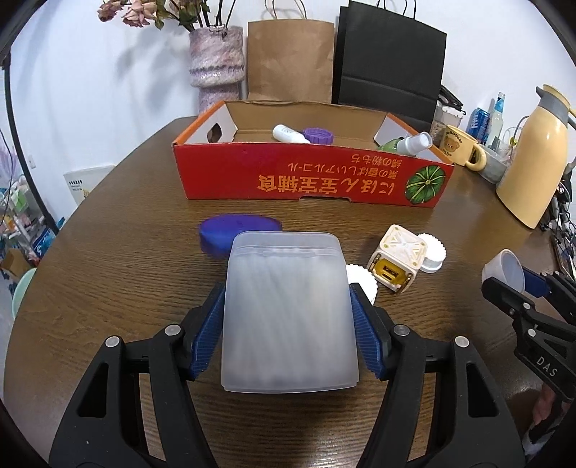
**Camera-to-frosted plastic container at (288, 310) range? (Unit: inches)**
The camera is 3.8 in from the frosted plastic container at (288, 310).

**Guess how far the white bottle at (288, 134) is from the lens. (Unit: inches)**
Close to 13.2 in.

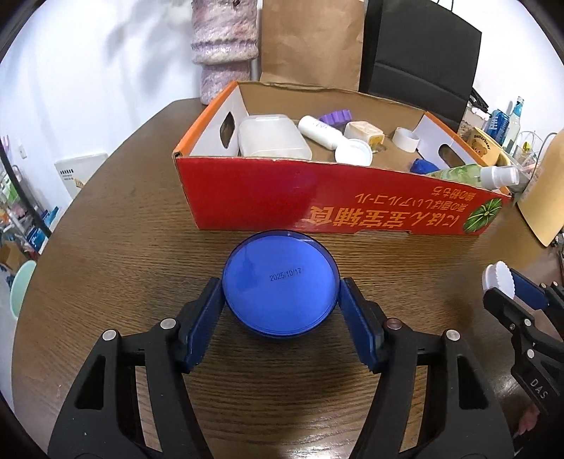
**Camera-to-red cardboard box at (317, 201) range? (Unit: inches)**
The camera is 5.6 in from the red cardboard box at (317, 201).

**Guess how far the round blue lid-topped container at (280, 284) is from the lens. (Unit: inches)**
Close to 4.5 in.

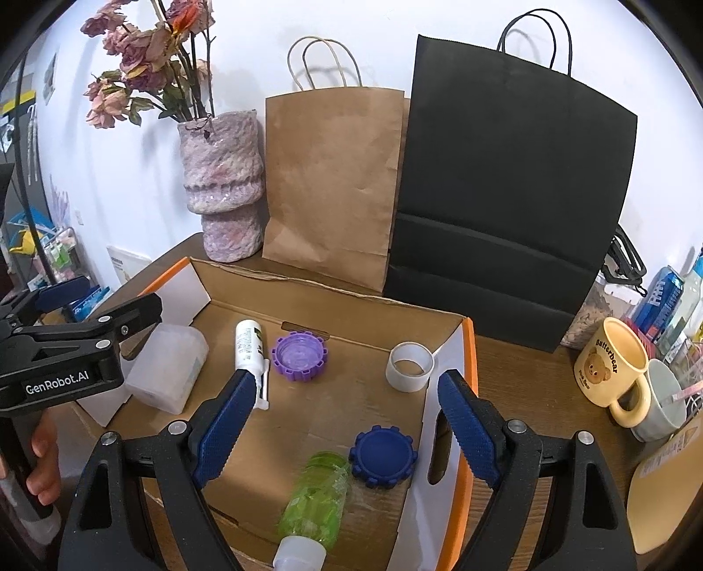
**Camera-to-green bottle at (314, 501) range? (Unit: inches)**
The camera is 4.6 in from the green bottle at (314, 501).

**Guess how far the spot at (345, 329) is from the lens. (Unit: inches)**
Close to 11.1 in.

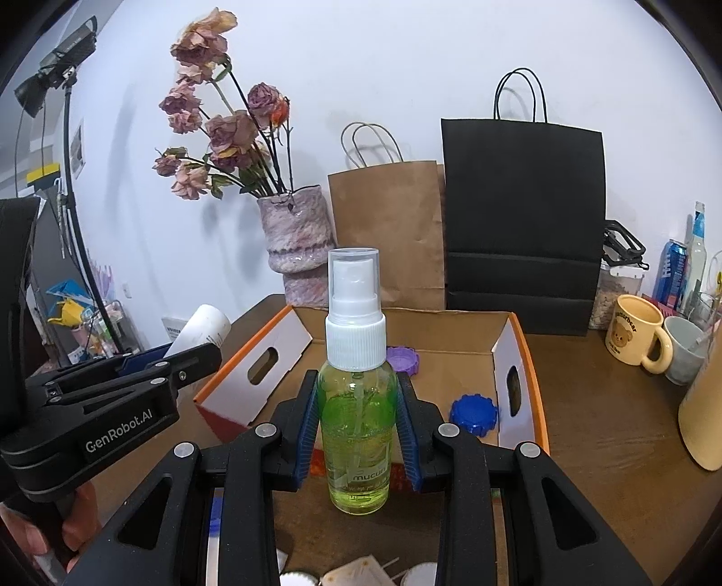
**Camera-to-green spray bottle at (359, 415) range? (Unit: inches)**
The camera is 3.7 in from the green spray bottle at (359, 415).

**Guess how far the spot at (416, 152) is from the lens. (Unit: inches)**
Close to 17.0 in.

